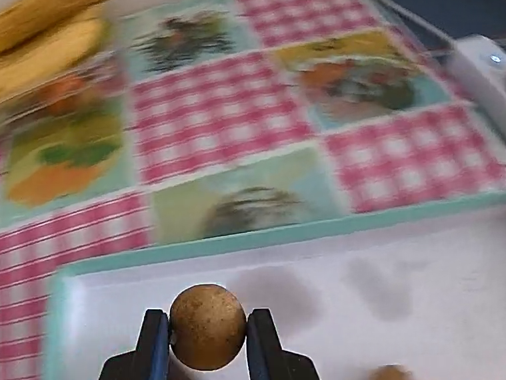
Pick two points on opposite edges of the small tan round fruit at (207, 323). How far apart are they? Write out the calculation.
Physical size ≈ 2.7 cm
Opposite edges: (207, 284), (207, 370)
Size in the image = 370 - 284 = 86 px
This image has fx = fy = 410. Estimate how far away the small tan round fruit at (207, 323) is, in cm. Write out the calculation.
Depth = focal length * physical size / size in the image = 410 * 2.7 / 86 = 12.9 cm
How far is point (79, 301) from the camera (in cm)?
23.9
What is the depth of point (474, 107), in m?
0.256
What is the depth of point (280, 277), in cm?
22.9
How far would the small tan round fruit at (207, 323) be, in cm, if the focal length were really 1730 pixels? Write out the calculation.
Depth = focal length * physical size / size in the image = 1730 * 2.7 / 86 = 54.3 cm
